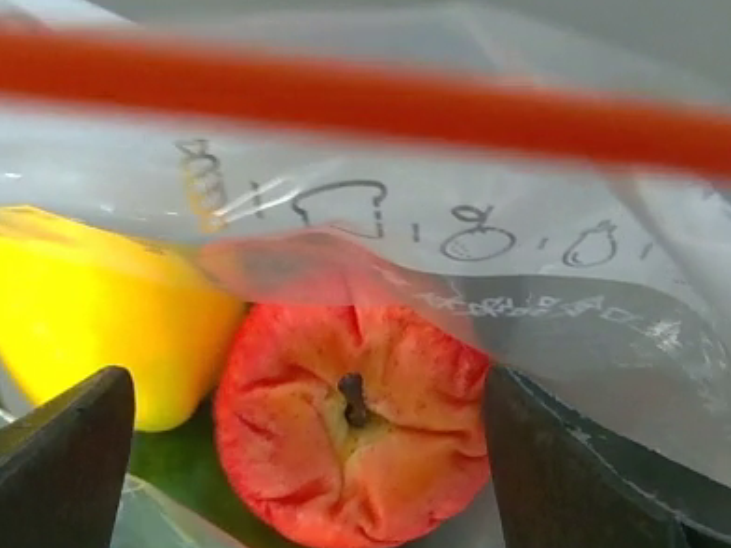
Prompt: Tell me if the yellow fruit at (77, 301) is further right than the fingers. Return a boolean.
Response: False

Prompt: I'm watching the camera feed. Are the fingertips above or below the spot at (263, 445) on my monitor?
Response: Above.

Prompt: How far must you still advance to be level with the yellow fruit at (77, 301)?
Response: 2.5 centimeters.

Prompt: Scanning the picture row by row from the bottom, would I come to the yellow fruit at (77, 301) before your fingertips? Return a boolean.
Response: False.

